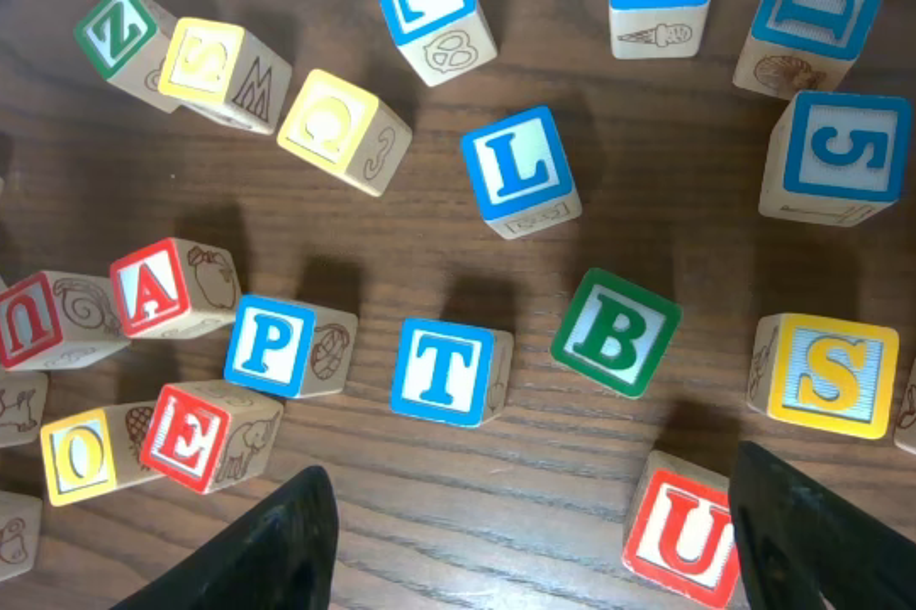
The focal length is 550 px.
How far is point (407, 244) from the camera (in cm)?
20.9
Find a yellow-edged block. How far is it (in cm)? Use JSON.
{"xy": [823, 363], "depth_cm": 14.9}
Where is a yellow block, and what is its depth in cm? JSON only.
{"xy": [329, 117], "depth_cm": 18.6}
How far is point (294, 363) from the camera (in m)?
0.18
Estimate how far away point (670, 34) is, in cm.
17.9
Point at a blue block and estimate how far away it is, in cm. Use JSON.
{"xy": [440, 387], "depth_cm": 17.0}
